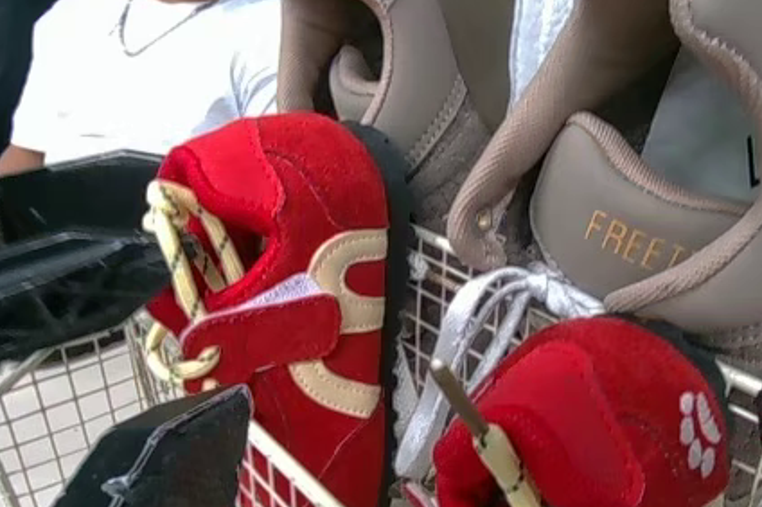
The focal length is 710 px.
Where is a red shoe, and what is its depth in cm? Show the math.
Location: (302, 333)
Edges: (151, 304), (393, 324)
Apparent size = √((393 − 151)² + (324 − 304)²) = 243 px
Real size ≈ 6.8 cm
Depth = focal length × real size ÷ apparent size = 710 × 6.8 ÷ 243 = 19.9 cm
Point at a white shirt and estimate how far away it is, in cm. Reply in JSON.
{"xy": [96, 99], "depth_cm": 93.1}
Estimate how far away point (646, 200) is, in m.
0.16
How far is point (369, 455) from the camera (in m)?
0.21
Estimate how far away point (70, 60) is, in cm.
94.5
